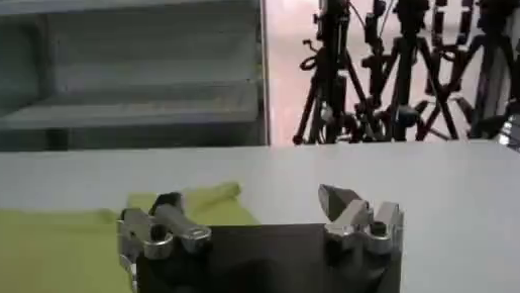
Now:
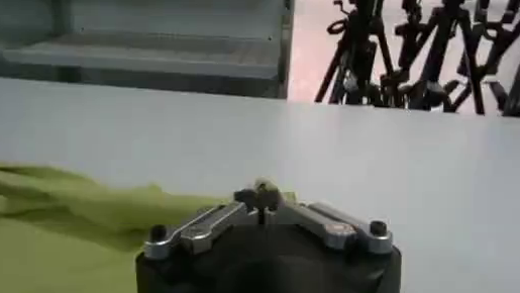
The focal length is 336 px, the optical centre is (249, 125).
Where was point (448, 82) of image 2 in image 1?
[418, 103]
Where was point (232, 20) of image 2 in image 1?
[210, 67]
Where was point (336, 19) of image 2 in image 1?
[307, 56]
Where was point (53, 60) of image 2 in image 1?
[40, 123]
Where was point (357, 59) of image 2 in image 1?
[331, 91]
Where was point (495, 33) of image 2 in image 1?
[453, 55]
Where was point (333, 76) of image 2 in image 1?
[311, 109]
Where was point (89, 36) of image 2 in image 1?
[73, 96]
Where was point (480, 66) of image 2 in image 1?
[444, 85]
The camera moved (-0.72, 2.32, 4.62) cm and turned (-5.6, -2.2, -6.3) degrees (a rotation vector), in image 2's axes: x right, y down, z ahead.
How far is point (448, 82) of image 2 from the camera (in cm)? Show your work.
Match in image 1: (418, 103)
Lens distortion: small
Corrected for the turn = (418, 103) rotated by (5.6, 2.2, 6.3) degrees = (439, 89)
Shift in x = 439 - 448 = -9 px, too small to triangulate
Depth by eye: about 117.0 cm
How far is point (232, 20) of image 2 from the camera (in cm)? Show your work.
Match in image 1: (210, 67)
Lens distortion: small
Corrected for the turn = (210, 67) rotated by (5.6, 2.2, 6.3) degrees = (231, 29)
Shift in y = 29 - 20 = 9 px, too small to triangulate
Depth by eye: about 129.5 cm
